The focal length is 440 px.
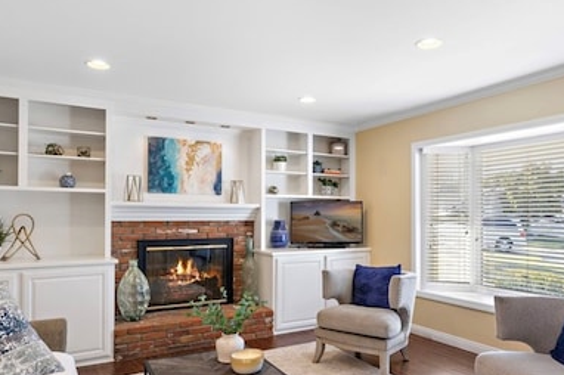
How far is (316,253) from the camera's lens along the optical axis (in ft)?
16.0

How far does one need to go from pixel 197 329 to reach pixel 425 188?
2.76 metres

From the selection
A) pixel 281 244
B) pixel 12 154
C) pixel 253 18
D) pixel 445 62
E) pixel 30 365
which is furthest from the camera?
pixel 281 244

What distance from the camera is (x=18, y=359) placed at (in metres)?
1.99

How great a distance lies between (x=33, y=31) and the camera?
2.91 metres

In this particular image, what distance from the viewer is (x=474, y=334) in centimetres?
381

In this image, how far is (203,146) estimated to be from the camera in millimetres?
4950

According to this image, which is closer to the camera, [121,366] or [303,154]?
[121,366]

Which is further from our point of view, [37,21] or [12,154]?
[12,154]

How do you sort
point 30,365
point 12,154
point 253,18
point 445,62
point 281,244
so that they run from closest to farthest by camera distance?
point 30,365 < point 253,18 < point 445,62 < point 12,154 < point 281,244

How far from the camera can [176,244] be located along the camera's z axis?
4.75 metres

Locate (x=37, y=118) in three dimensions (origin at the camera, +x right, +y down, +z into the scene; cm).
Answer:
(-223, -61, 428)

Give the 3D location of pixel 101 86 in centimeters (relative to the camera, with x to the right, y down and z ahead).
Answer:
(-156, -87, 406)

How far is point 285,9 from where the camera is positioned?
249 cm

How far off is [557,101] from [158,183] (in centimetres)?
374

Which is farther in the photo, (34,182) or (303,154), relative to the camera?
(303,154)

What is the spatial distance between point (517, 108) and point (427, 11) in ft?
5.56

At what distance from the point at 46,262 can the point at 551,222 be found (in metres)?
4.26

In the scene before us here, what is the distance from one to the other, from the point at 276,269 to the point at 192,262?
94 centimetres

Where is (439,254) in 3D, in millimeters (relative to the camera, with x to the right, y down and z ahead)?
(1683, 721, 4491)

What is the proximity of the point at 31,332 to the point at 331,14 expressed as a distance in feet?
7.44

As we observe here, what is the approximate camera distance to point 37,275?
143 inches

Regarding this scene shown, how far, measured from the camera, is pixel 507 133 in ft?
12.3
